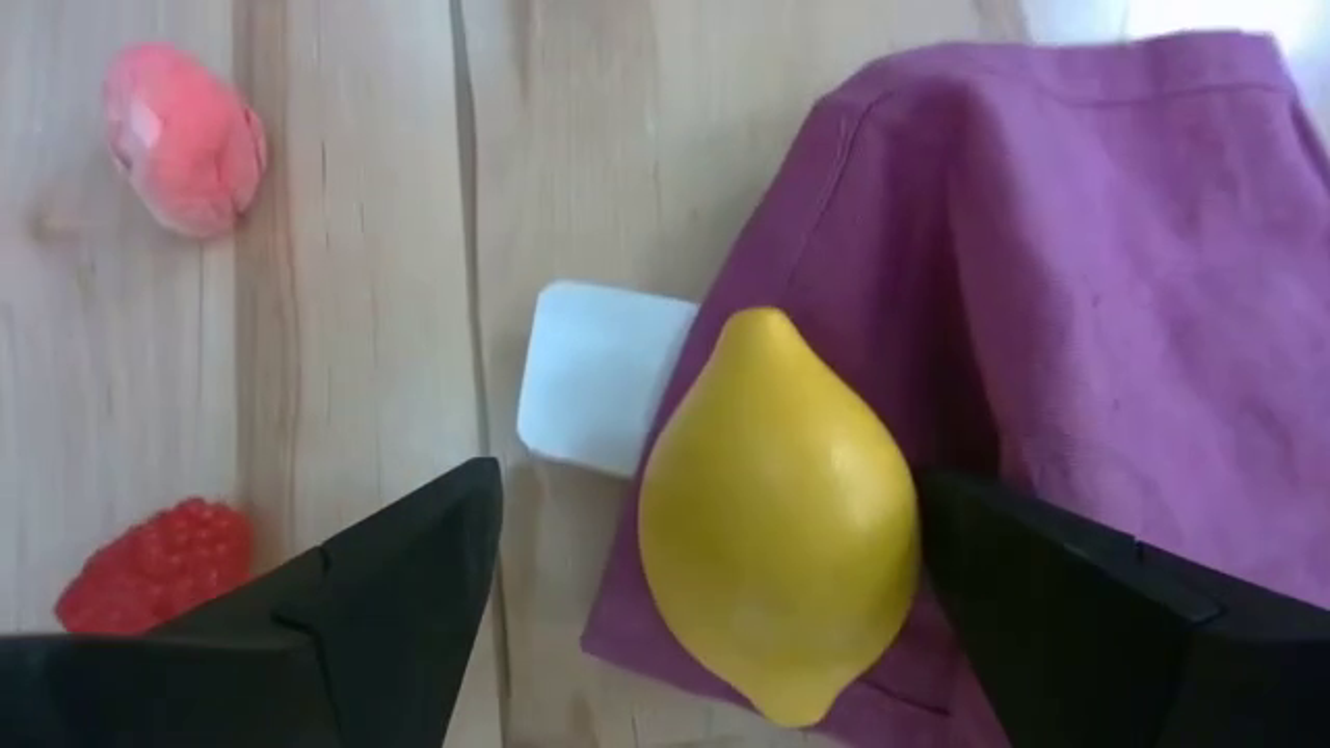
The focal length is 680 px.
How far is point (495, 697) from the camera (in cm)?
12.0
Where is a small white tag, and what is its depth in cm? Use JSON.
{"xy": [599, 383], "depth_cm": 12.9}
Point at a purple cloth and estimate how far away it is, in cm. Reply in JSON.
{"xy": [1060, 271], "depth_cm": 10.1}
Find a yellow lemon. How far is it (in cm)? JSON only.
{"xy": [776, 516], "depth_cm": 9.2}
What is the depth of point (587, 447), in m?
0.126
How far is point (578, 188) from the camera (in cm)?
13.8
